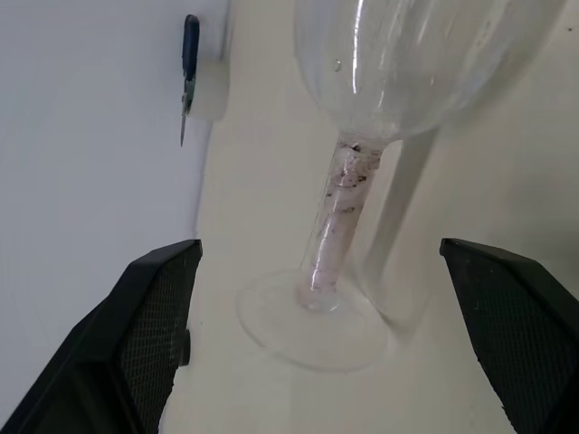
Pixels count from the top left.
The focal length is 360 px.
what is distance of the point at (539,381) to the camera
Maybe 6.5 cm.

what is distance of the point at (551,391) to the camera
Maybe 6.3 cm.

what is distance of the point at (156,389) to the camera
Maybe 6.9 cm.

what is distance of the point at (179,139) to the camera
Maybe 58.7 cm.

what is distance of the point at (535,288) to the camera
Maybe 6.8 cm.

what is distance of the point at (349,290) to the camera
Maybe 19.8 cm.

